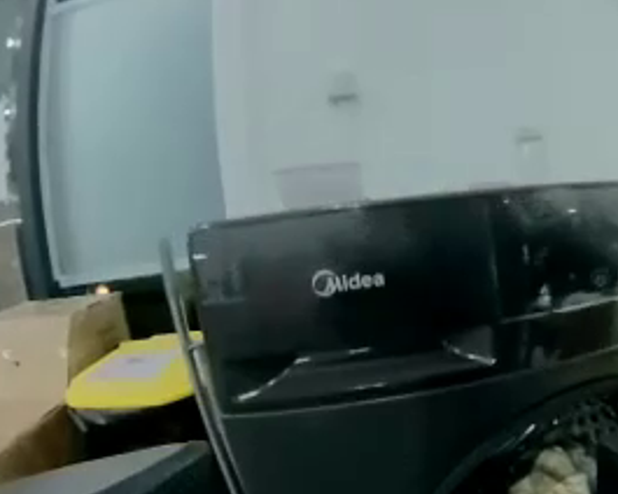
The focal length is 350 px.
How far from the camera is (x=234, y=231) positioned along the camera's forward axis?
0.239 meters

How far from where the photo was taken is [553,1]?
0.932m

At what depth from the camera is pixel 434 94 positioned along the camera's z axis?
3.265ft

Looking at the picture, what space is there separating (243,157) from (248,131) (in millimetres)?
74

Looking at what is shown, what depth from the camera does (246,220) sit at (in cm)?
23.9

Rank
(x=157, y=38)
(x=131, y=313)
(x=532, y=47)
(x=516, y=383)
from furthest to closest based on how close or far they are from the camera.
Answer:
(x=131, y=313) > (x=157, y=38) > (x=532, y=47) > (x=516, y=383)

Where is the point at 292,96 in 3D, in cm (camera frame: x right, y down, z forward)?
(-5.9, -43.3, 101.2)

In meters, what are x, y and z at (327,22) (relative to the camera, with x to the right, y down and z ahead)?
(0.027, -0.674, 0.988)

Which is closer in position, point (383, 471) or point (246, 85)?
point (383, 471)

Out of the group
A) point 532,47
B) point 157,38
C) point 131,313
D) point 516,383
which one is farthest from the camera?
point 131,313

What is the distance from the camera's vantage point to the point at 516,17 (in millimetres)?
955

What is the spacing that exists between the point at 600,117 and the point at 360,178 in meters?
1.042

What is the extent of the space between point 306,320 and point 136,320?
5.012 ft

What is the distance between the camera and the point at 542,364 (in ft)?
0.700

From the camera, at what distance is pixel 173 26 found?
1327mm

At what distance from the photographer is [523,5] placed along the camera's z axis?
0.950 meters

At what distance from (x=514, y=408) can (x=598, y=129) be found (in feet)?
4.113

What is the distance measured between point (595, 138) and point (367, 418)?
1301 millimetres

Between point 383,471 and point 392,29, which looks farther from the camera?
point 392,29

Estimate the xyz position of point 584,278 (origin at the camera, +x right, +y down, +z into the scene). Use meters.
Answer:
(0.200, 0.021, 0.208)

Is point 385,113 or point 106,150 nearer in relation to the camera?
point 385,113

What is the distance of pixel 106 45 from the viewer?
1.348 meters

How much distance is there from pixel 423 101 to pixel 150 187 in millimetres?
1040
